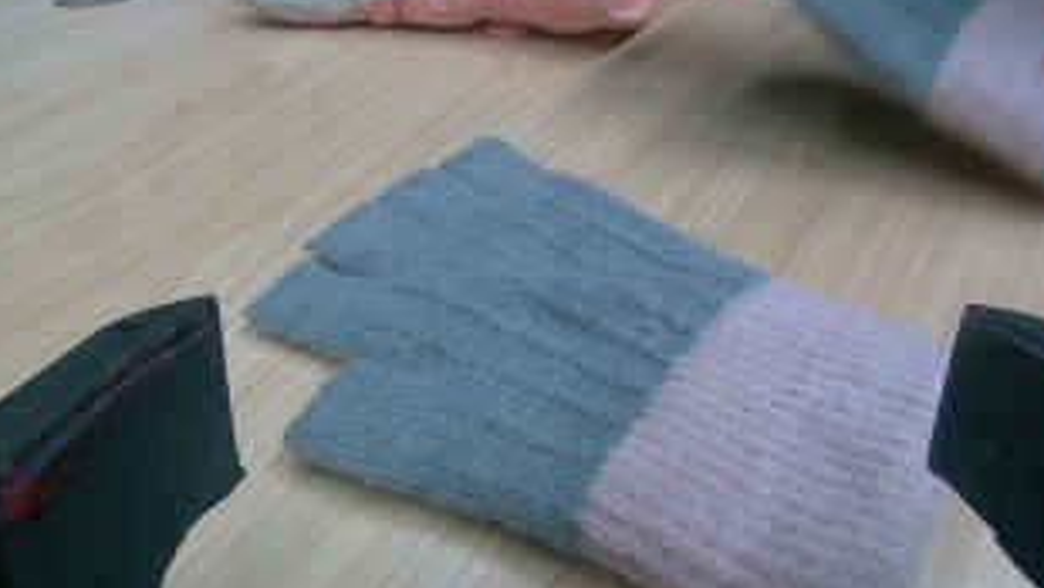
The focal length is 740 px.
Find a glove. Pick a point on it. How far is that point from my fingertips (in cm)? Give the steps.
Where the fingertips would meet: at (576, 353), depth: about 11.4 cm
Glove: at (599, 390), depth: about 15.2 cm
Ahead = object depth - fingertip depth = 15.2 - 11.4 = 3.8 cm
Right of the fingertips: about 0.8 cm
Down from the fingertips: about 1.0 cm
Total distance = sqrt(ahead^2 + right^2 + down^2) = sqrt(3.8^2 + 0.8^2 + 1.0^2) = 4.0 cm
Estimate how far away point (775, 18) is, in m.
0.327
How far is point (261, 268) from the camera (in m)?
0.209
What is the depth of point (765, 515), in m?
0.124
